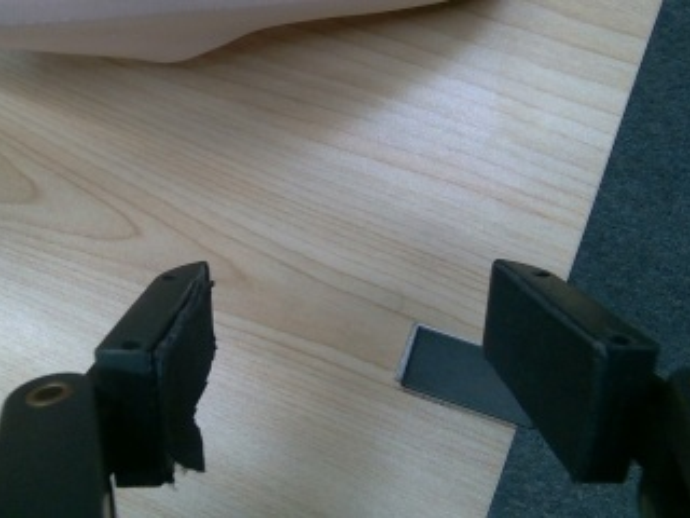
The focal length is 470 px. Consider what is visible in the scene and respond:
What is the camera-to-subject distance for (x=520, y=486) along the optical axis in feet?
2.609

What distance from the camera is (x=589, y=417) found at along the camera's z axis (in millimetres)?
73

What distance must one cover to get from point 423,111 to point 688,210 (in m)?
0.877

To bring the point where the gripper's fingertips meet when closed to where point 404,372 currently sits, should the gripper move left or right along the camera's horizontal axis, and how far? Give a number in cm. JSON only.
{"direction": "right", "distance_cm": 1.9}

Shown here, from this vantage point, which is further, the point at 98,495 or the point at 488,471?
the point at 488,471

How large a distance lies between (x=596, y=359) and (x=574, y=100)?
128 millimetres

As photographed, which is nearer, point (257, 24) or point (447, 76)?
point (257, 24)

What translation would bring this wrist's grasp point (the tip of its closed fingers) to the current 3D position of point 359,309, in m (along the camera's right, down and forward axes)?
(0.004, 0.010, 0.044)

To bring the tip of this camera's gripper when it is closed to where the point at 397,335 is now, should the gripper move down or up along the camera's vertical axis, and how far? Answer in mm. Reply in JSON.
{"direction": "down", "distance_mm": 19}

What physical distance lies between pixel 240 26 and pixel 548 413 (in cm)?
12.0

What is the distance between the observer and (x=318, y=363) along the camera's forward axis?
0.154 meters

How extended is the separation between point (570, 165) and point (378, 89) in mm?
71

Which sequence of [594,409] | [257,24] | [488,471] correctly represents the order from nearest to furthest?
[594,409]
[257,24]
[488,471]

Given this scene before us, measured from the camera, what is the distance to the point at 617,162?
0.850 meters

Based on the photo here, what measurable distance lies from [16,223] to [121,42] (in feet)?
0.253

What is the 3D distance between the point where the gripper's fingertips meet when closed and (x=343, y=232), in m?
0.049

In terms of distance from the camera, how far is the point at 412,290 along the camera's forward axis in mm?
158

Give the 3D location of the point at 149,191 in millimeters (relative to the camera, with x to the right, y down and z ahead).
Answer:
(-68, -24, 158)

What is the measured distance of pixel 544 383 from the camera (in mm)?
84

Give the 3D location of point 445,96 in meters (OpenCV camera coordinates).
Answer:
(0.035, -0.057, 0.167)

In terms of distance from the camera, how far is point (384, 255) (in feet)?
0.522

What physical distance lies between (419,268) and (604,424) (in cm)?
9.0

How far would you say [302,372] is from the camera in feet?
0.502

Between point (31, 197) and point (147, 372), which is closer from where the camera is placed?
point (147, 372)

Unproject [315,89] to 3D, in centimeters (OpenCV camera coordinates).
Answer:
(-1.1, -6.0, 16.5)

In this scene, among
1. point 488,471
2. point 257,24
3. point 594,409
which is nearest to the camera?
point 594,409

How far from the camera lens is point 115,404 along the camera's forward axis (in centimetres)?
6.6
